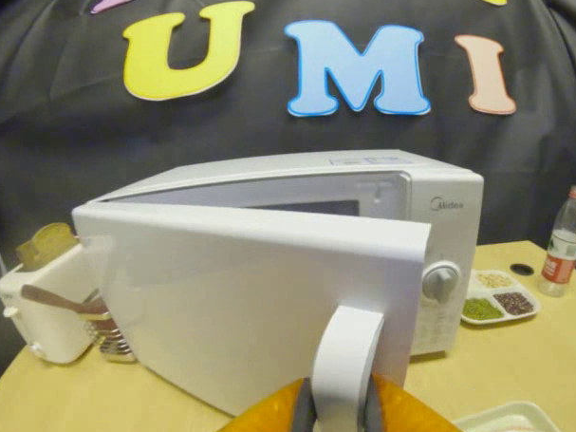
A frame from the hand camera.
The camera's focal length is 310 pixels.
(1) Where in the image do you see a white microwave, and how far from the camera (in millimetres)? If something is missing from the image, reply 'n/a'.
Solution: <434, 189>, 254 millimeters
(2) Which has the larger depth value, the spot at <556, 178> or the spot at <182, 368>?
Solution: the spot at <556, 178>
(3) The spot at <560, 267> — depth? A rough figure will do.
Solution: 385 millimeters
